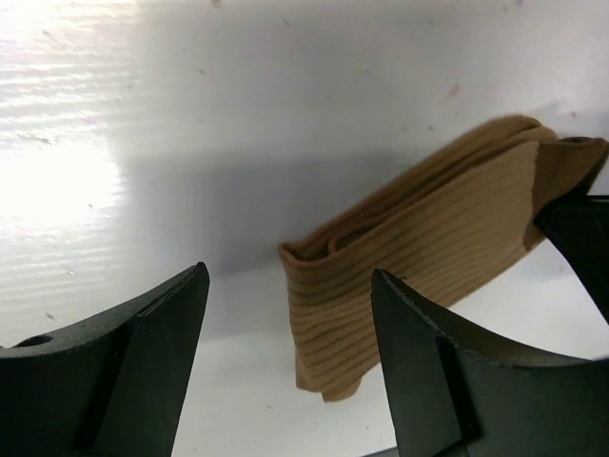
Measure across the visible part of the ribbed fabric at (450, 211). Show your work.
Real size: about 16.0 cm
Edges: (294, 337), (551, 131)
Size in the image = sqrt((551 - 294)^2 + (337 - 131)^2) = 329 px
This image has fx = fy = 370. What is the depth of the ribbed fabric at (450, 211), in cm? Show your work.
Distance = focal length * real size / size in the image = 370 * 16.0 / 329 = 18.0 cm
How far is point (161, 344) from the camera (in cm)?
10.2
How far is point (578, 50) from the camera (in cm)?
16.9
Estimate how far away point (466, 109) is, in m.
0.17
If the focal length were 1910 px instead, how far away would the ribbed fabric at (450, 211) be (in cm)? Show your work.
Distance = focal length * real size / size in the image = 1910 * 16.0 / 329 = 92.9 cm
